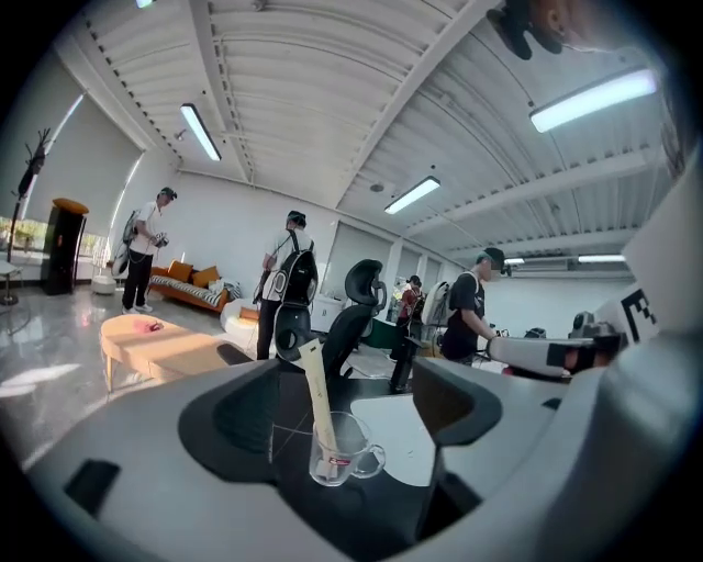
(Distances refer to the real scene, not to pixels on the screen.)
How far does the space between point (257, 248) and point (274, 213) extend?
0.824m

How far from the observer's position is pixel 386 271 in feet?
13.715

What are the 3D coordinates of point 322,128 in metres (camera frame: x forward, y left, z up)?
(1.648, 0.369, 1.933)

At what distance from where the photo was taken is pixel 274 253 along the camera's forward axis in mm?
1337

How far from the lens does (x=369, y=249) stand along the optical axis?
4047 millimetres

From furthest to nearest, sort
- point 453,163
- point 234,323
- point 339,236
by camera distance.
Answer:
point 339,236 → point 234,323 → point 453,163

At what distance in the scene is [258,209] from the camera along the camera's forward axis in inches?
120.49

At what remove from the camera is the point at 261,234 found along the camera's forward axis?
309.5 centimetres

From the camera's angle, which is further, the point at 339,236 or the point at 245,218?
the point at 339,236

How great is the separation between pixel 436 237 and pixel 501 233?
60.78 inches

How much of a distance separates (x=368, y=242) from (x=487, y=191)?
2.706 metres

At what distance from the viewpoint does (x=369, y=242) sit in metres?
4.046

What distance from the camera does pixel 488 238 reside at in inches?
121.96

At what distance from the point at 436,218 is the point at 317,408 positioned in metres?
3.662

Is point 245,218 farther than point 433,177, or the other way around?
point 245,218

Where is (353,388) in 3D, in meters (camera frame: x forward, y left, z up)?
(0.476, -0.005, -0.345)

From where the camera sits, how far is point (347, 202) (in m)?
3.369

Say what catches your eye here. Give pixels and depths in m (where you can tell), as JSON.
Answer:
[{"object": "toothbrush", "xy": [317, 385], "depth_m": 0.177}, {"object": "cup", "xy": [342, 451]}]
